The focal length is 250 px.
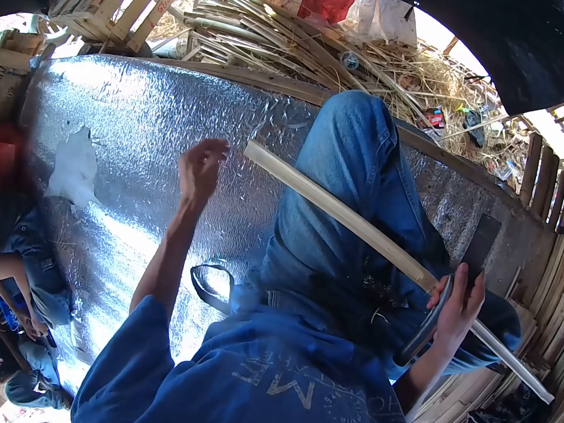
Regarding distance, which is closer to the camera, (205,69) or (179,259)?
(179,259)

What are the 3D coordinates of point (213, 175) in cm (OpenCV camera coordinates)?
(-11.0, -5.9, 38.3)

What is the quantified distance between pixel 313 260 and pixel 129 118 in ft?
1.726

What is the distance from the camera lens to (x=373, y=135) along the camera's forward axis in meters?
0.329

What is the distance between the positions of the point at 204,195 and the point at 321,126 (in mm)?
212

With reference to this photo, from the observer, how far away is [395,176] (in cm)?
36.2

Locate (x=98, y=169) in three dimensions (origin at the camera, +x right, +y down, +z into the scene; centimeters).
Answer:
(-47.7, -11.0, 50.2)

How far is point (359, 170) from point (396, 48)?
84.0 cm

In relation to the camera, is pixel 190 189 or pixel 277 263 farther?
pixel 277 263

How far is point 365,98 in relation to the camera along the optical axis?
327mm

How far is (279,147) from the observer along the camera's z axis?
0.466m

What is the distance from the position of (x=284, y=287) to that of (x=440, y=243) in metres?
0.334

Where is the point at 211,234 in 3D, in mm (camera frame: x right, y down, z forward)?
(-146, 47, 496)

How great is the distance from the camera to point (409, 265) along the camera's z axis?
0.322 meters

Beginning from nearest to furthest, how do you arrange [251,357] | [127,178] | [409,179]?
[251,357] < [409,179] < [127,178]

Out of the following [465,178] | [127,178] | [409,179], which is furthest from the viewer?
[127,178]

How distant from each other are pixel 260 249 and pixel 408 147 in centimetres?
38.0

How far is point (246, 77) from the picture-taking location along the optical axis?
47.5 centimetres

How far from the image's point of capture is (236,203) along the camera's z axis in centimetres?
48.3

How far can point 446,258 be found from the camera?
423mm

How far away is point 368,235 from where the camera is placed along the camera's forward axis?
0.338 meters

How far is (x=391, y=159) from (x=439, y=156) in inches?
7.75
